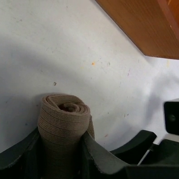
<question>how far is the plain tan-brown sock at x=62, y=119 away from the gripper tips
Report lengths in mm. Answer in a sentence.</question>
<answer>The plain tan-brown sock at x=62, y=119 lies roughly 38 millimetres from the fingertips.</answer>
